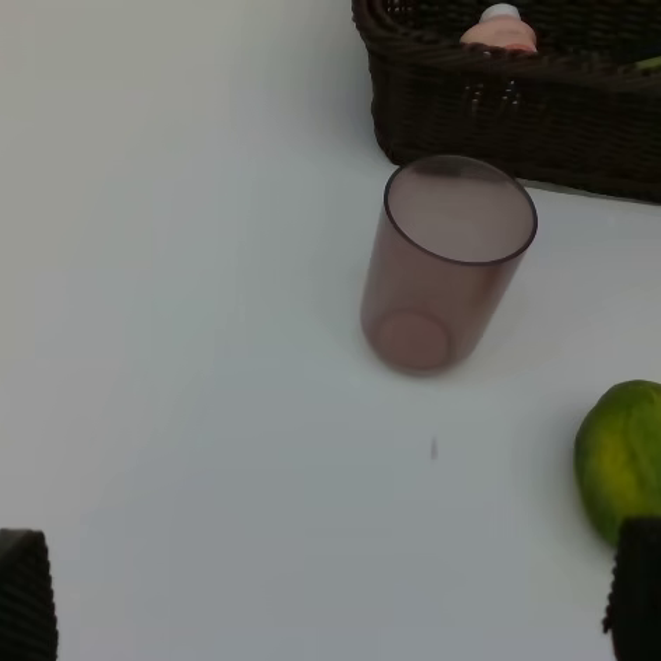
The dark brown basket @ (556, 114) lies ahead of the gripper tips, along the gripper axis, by 38.3 centimeters.
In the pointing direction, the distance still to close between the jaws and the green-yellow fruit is 21.1 centimeters.
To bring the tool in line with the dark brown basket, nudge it right.
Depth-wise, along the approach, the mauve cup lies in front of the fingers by 23.7 centimeters.
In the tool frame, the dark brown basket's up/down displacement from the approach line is 0.6 centimeters up.
